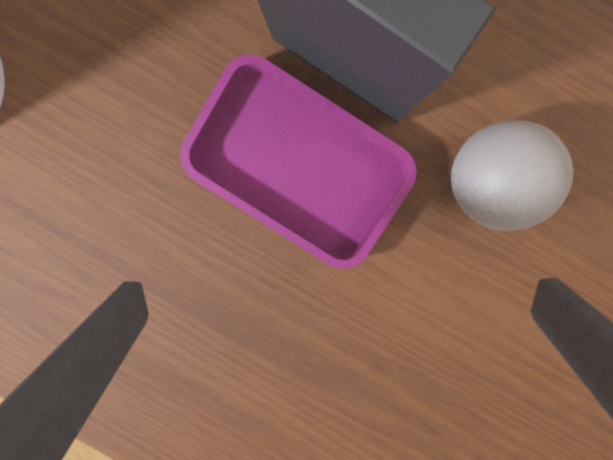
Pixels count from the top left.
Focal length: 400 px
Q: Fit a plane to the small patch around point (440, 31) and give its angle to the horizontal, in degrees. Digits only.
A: 0
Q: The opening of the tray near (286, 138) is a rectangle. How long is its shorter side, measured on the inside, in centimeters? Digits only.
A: 4.7
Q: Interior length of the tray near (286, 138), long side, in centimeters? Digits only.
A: 7.7
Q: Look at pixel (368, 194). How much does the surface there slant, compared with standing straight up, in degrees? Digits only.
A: 90
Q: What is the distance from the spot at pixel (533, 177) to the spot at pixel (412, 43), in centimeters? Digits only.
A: 6.6
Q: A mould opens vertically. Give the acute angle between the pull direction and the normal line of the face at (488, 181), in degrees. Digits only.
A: 40
